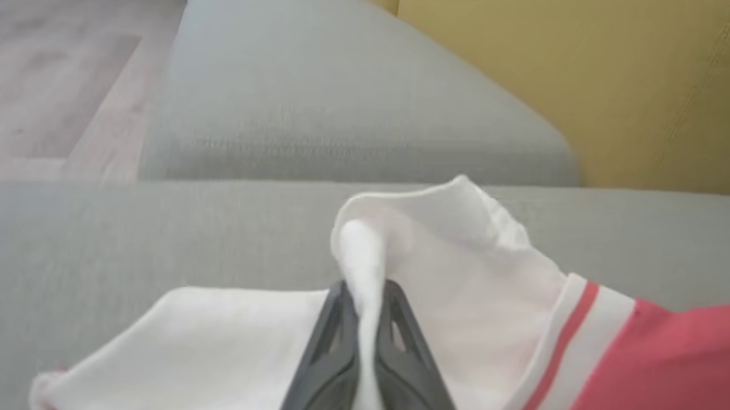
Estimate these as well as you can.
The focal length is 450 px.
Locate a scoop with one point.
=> not found
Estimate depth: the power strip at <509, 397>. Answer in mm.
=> not found
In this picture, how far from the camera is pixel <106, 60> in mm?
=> 1734 mm
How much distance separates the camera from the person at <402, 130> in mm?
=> no person in view
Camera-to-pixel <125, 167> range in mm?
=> 1073 mm
